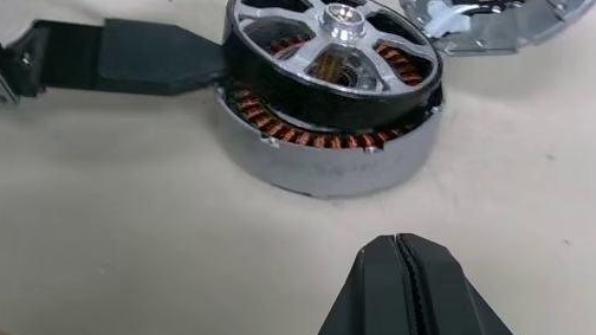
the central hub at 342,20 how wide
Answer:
Around 1.7 cm
